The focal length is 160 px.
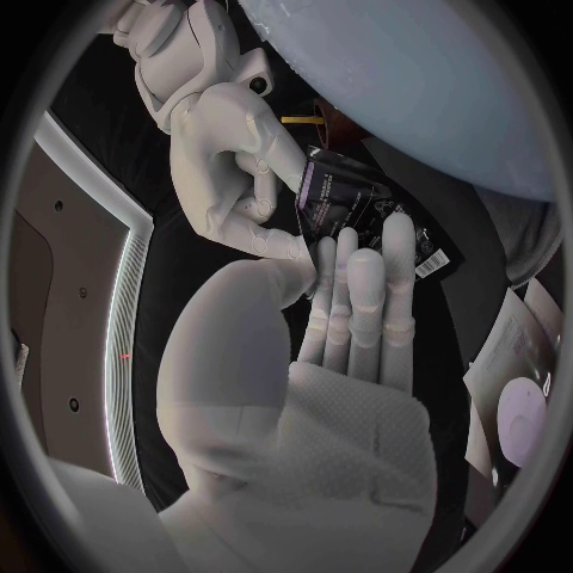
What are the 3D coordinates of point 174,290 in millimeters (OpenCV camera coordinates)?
(-648, 12, 796)

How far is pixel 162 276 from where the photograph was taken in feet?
2.905

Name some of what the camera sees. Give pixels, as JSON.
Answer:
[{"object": "packet", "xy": [346, 209]}]

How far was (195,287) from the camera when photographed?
28.73 inches

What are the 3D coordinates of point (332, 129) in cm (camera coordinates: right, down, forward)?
(7.8, -22.4, 22.8)

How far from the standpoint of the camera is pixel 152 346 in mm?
760

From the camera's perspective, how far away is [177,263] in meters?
0.849

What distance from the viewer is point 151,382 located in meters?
0.689

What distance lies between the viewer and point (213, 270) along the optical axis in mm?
709

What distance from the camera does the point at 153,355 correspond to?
739 millimetres

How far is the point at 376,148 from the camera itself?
26.2 cm
